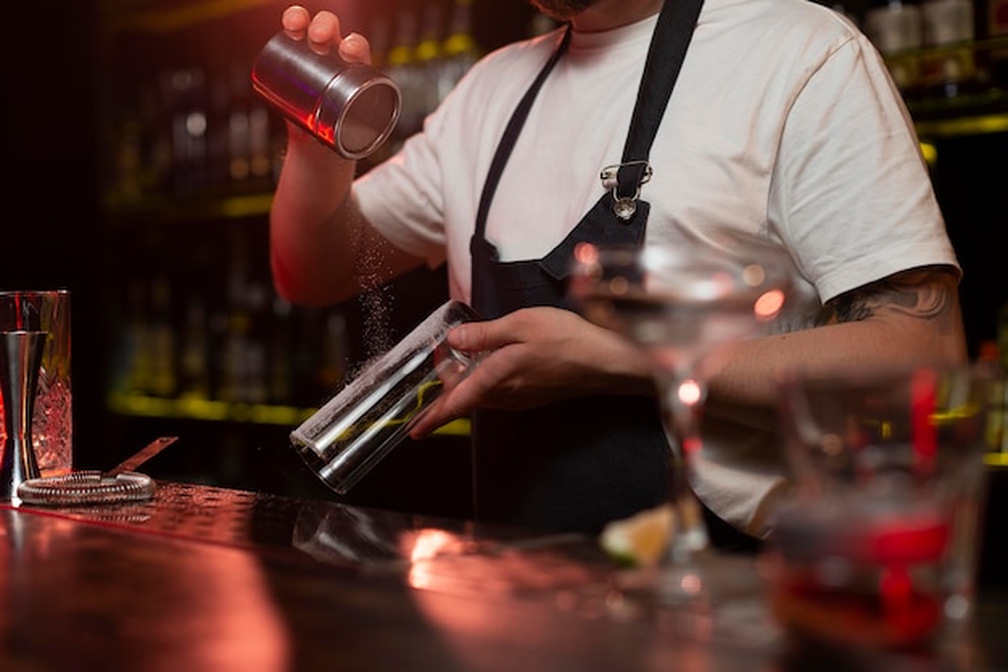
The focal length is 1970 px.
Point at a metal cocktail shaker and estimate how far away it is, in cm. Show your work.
Location: (327, 95)
Edges: (258, 57), (392, 131)
Apparent span = √((392 − 258)² + (131 − 57)²) = 153 px
True span ≈ 9.6 cm
Depth = focal length × true span ÷ apparent span = 1970 × 9.6 ÷ 153 = 123.6 cm
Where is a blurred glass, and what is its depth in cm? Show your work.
Location: (881, 503)
Edges: (852, 642), (907, 371)
Apparent span = √((907 − 852)² + (642 − 371)²) = 277 px
True span ≈ 11.7 cm
Depth = focal length × true span ÷ apparent span = 1970 × 11.7 ÷ 277 = 83.2 cm
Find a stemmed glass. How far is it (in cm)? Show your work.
Location: (681, 350)
Edges: (678, 598), (685, 240)
Apparent span = √((685 − 678)² + (598 − 240)²) = 358 px
True span ≈ 15.8 cm
Depth = focal length × true span ÷ apparent span = 1970 × 15.8 ÷ 358 = 86.9 cm
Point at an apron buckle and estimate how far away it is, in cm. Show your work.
Location: (614, 184)
Edges: (620, 219), (628, 161)
Apparent span = √((628 − 620)² + (219 − 161)²) = 59 px
True span ≈ 3.8 cm
Depth = focal length × true span ÷ apparent span = 1970 × 3.8 ÷ 59 = 126.9 cm
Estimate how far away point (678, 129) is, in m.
1.31
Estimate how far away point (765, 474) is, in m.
1.26
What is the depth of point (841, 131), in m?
1.24
